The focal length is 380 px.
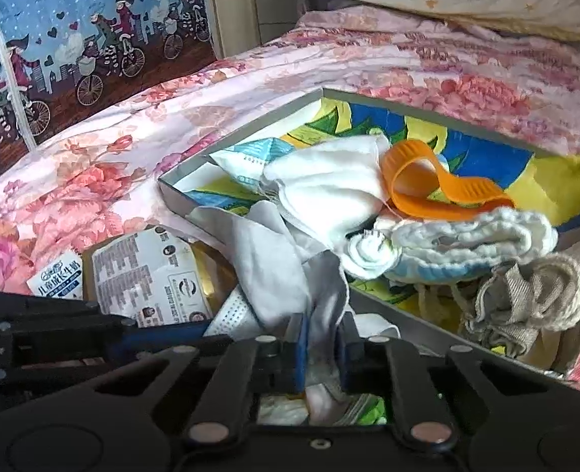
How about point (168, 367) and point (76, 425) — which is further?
point (168, 367)

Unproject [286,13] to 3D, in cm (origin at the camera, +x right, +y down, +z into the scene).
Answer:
(-3.1, -83.3, 124.2)

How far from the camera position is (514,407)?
55 mm

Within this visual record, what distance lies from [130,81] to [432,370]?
1.173 m

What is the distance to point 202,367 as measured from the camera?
0.274 feet

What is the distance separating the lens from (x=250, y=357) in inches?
3.32

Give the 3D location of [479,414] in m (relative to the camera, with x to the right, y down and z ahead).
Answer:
(0.035, 0.034, 0.059)

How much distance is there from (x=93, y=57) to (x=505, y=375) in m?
1.114

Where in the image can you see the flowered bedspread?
(451, 65)

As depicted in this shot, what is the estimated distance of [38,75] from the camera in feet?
2.355

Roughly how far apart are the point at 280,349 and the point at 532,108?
68.4cm

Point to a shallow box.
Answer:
[236,136]

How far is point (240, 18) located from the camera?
132.1 cm

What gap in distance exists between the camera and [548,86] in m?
0.606

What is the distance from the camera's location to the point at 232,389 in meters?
0.070

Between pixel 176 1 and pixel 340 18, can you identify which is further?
pixel 176 1

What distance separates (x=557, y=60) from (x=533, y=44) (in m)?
0.066

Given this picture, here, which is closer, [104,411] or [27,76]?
[104,411]

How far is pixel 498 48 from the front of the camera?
2.265ft
